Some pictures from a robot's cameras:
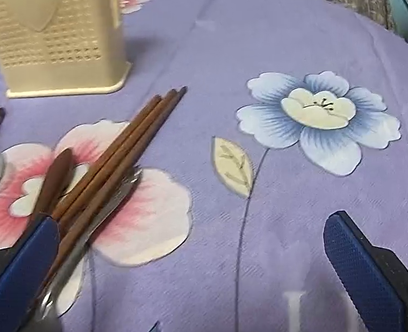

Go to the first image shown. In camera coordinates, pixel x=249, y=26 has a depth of sixteen inches.
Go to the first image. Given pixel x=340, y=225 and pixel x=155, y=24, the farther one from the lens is pixel x=155, y=24.
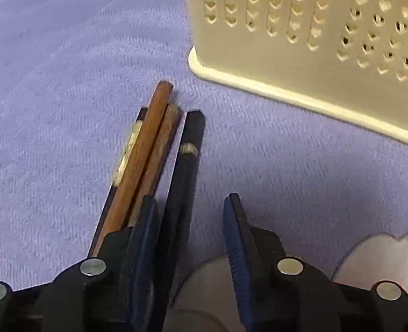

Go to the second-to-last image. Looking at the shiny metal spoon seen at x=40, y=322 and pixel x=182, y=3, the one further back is pixel x=182, y=3.
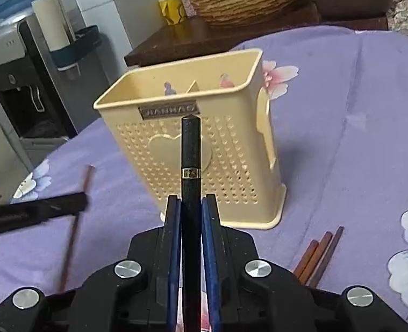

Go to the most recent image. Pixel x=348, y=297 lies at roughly three inches from the camera.
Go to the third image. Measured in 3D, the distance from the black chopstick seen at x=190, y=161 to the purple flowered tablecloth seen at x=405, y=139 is twelve inches.
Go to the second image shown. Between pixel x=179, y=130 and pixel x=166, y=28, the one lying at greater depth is pixel x=166, y=28.
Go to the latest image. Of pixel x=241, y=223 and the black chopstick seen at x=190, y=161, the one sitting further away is pixel x=241, y=223.
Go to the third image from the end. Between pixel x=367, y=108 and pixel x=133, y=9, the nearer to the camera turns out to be pixel x=367, y=108.
